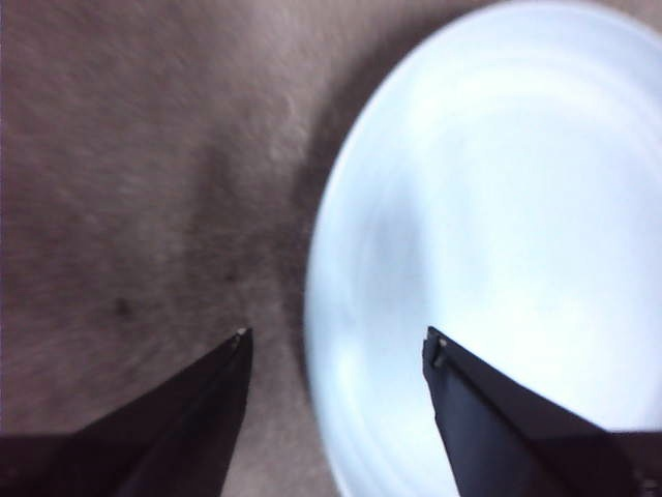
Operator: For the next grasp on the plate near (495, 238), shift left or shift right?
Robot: right
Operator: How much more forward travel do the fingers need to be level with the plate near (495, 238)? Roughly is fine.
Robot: 4 cm
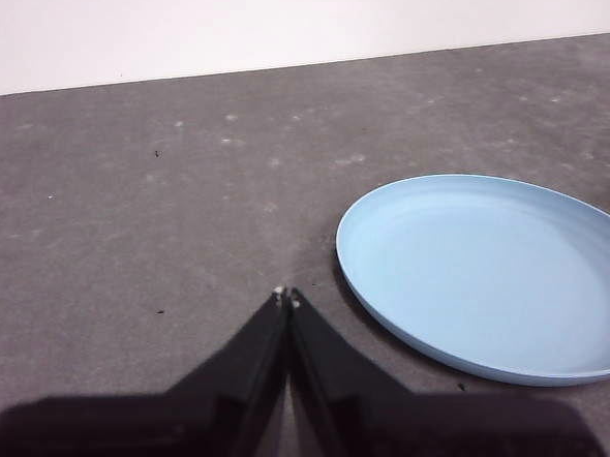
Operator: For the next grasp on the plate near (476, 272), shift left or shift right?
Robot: right
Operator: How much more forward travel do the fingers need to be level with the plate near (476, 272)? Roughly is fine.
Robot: 17 cm
